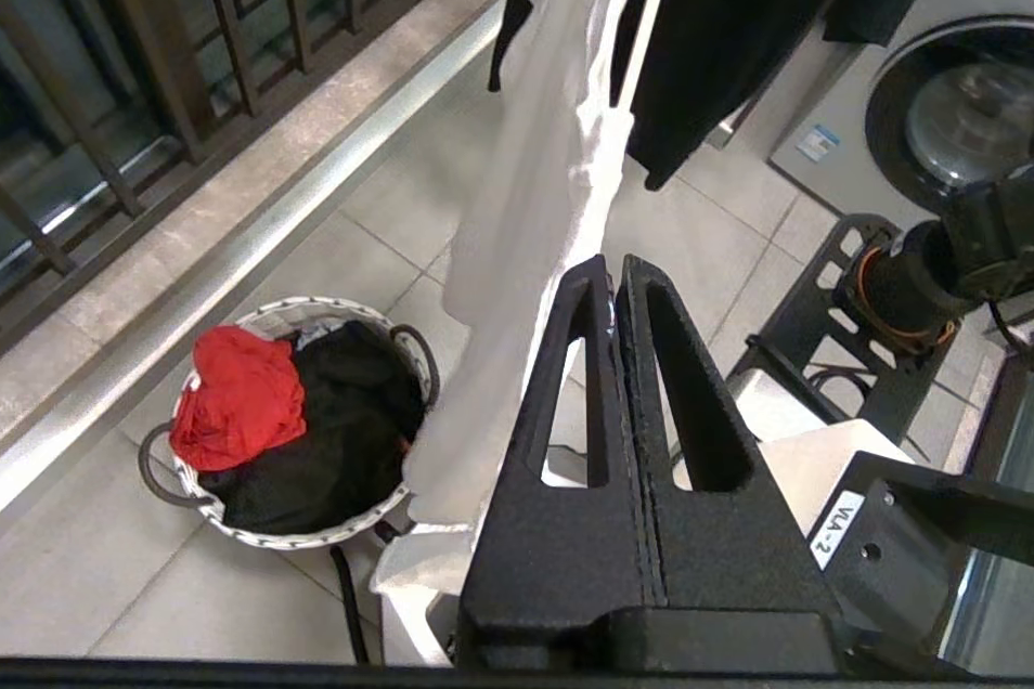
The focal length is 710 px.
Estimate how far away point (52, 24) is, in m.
0.835
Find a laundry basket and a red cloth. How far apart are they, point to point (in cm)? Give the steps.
Laundry basket: at (214, 509), depth ≈ 96.8 cm
Red cloth: at (238, 410), depth ≈ 98.0 cm
Difference in the image plane ≈ 13.9 cm
Depth difference = 98.0 - 96.8 = 1.2 cm
Total distance = √(difference in the image plane² + depth difference²) = √(13.9² + 1.2²) = 14.0 cm
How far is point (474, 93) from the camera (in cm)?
174.5
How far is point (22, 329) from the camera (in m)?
1.005
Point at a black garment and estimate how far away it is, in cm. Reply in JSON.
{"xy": [345, 441], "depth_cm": 104.0}
